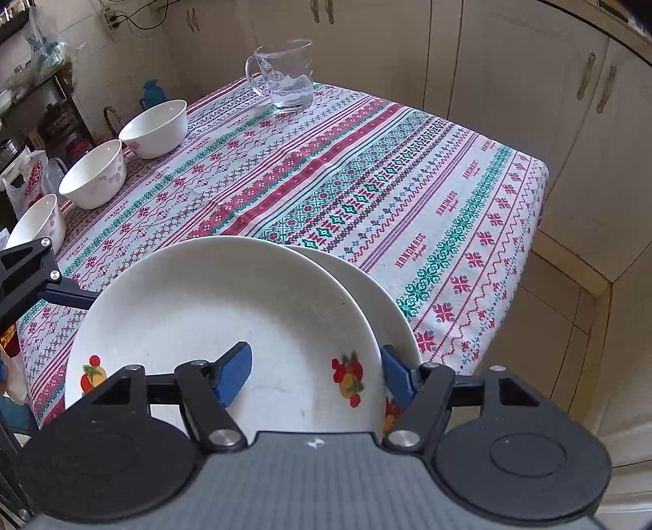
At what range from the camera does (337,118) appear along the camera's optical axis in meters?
0.36

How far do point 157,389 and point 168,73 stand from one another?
2.05 metres

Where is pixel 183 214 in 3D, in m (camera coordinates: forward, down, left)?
(0.291, -0.068, 0.138)

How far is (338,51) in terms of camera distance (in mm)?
813

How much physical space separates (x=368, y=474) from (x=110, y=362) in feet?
0.54

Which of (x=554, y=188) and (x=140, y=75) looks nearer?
(x=554, y=188)

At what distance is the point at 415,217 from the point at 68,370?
0.28 meters

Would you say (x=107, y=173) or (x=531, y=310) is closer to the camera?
(x=107, y=173)

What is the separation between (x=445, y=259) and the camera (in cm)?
22.7

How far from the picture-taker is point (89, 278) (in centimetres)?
26.2

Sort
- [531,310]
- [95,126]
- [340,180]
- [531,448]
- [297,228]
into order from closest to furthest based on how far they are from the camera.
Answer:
[531,448] → [297,228] → [340,180] → [531,310] → [95,126]

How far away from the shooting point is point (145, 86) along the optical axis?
4.054 feet

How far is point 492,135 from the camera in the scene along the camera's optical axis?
2.299 ft

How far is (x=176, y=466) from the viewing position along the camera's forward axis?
1.72 inches

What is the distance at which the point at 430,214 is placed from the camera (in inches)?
10.01

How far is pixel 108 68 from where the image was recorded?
1.09m

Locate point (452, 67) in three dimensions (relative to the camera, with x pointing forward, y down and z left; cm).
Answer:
(62.4, -58.8, -38.1)

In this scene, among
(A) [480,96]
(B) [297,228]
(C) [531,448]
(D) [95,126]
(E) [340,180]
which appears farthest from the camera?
(D) [95,126]

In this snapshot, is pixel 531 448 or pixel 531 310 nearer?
pixel 531 448

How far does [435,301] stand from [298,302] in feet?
0.35

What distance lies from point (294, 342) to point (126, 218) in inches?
10.93

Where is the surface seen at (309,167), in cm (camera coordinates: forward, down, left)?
(30.6, -11.9, 0.6)

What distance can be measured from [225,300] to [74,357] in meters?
0.10
